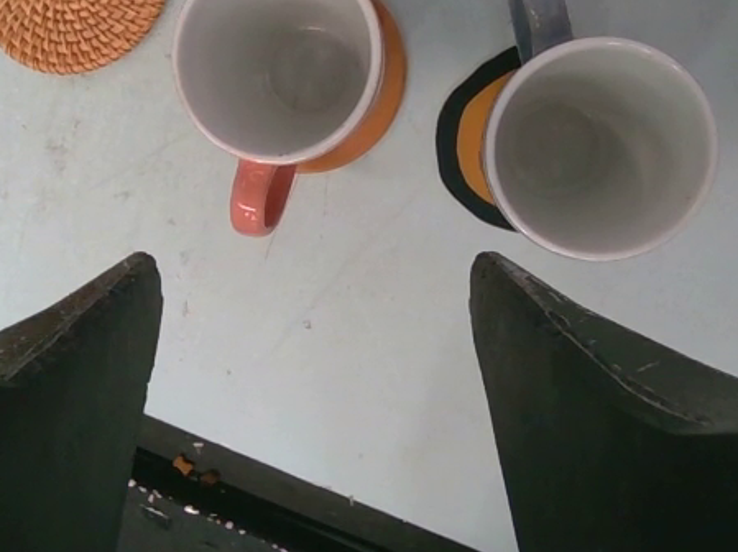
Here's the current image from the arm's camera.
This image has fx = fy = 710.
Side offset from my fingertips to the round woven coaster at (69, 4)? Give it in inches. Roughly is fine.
left 4 inches
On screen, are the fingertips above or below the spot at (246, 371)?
above
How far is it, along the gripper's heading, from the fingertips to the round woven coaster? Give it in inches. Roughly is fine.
roughly 8 inches
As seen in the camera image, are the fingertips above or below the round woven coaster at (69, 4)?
below
